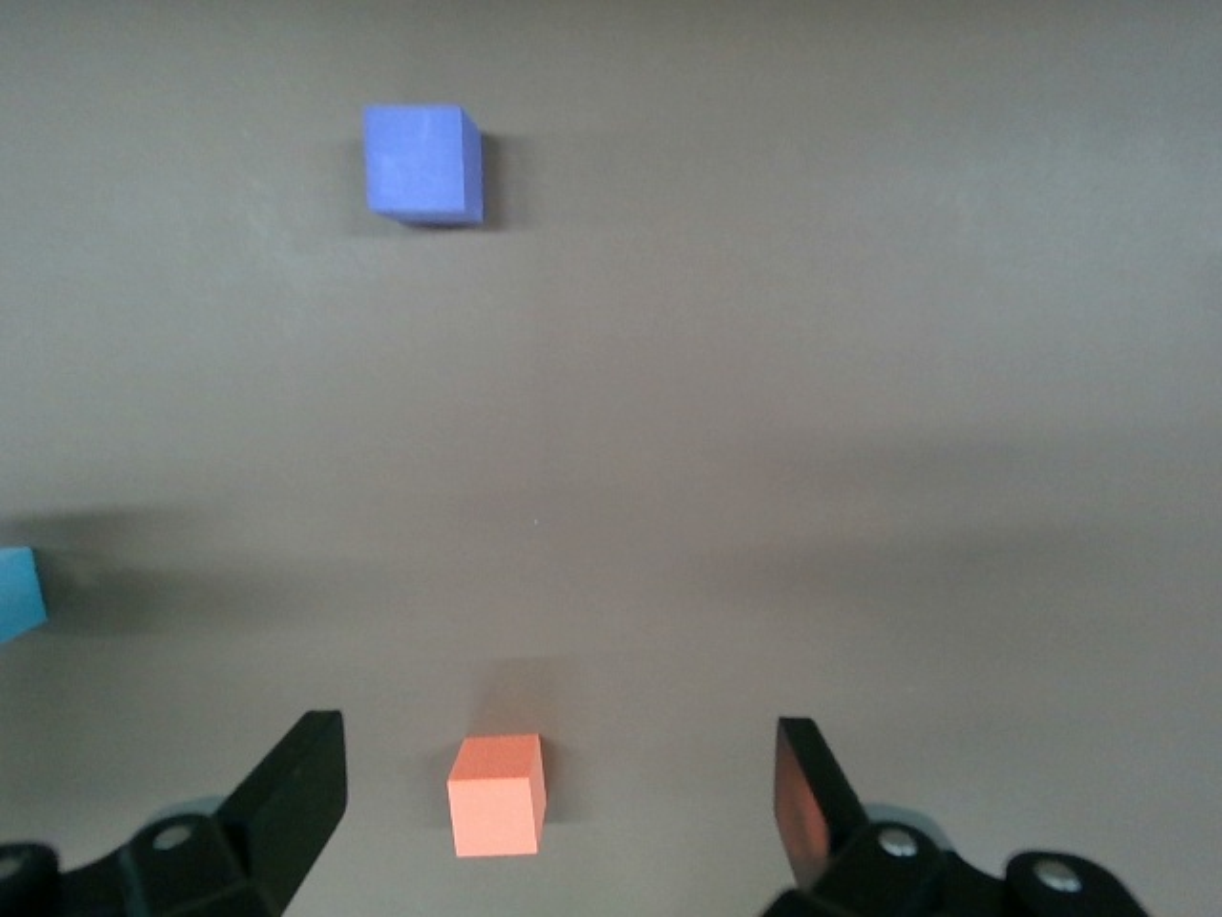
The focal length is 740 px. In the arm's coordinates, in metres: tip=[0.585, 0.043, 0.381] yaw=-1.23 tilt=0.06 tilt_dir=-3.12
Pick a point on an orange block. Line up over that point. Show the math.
Orange block: pixel (499, 795)
Where the gripper would land: (604, 455)
Offset right in the image: about -0.080 m
Offset up in the image: about -0.240 m
Image right, in the arm's axes = (cos(yaw), sin(yaw)) = (cos(-1.23), sin(-1.23)) = (0.334, -0.942)
Image up, in the arm's axes = (-sin(yaw), cos(yaw)) = (0.942, 0.334)
Move = offset right * image right + offset up * image up = -0.080 * (0.334, -0.942) + (-0.240) * (0.942, 0.334) = (-0.253, -0.005) m
Target = tip + move = (0.585, 0.043) + (-0.253, -0.005) = (0.332, 0.038) m
Length of the move = sqrt((-0.253)^2 + (-0.005)^2) = 0.253 m
Lined up before the move (within 0.02 m)? 0.253 >= 0.02, so no
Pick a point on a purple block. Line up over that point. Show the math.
Purple block: pixel (421, 163)
Where the gripper would land: (604, 455)
Offset right in the image: about -0.106 m
Offset up in the image: about 0.191 m
Image right, in the arm's axes = (cos(yaw), sin(yaw)) = (cos(-1.23), sin(-1.23)) = (0.334, -0.942)
Image up, in the arm's axes = (-sin(yaw), cos(yaw)) = (0.942, 0.334)
Move = offset right * image right + offset up * image up = -0.106 * (0.334, -0.942) + 0.191 * (0.942, 0.334) = (0.145, 0.164) m
Target = tip + move = (0.585, 0.043) + (0.145, 0.164) = (0.730, 0.207) m
Length of the move = sqrt(0.145^2 + 0.164^2) = 0.219 m
Lined up before the move (within 0.02 m)? 0.219 >= 0.02, so no
